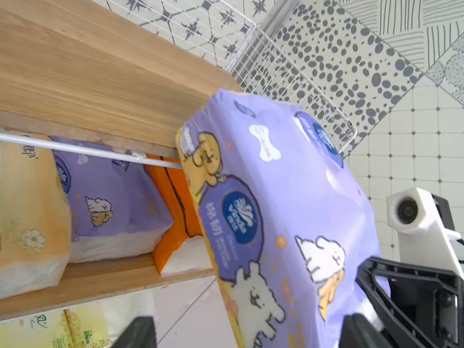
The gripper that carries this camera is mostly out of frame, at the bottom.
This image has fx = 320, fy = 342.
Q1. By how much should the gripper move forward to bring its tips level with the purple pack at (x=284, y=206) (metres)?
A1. 0.067 metres

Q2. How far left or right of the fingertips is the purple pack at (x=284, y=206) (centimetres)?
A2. 1.8 centimetres to the right

